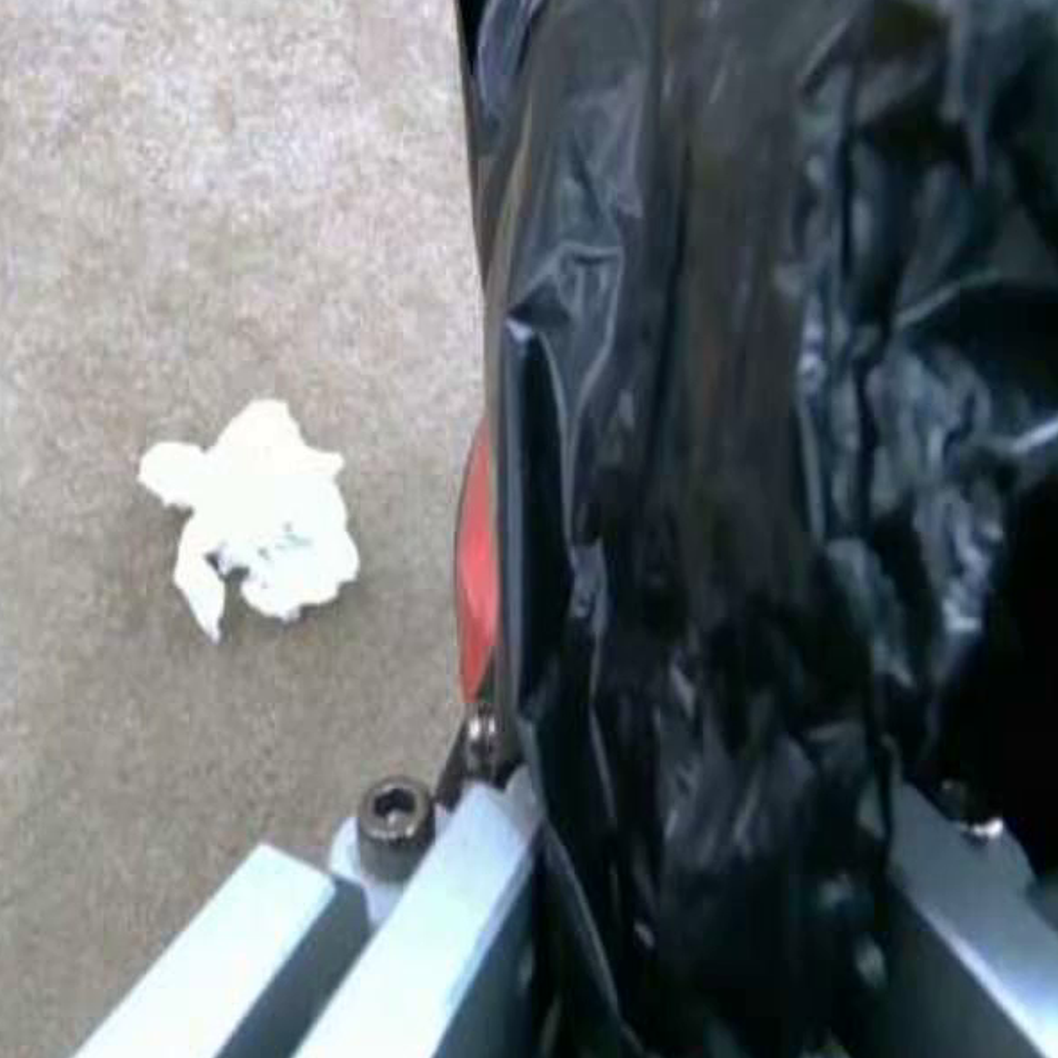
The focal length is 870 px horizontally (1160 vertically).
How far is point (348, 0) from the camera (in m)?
0.564
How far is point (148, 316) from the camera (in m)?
0.420
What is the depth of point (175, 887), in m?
0.332
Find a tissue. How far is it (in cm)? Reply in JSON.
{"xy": [254, 511], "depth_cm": 37.9}
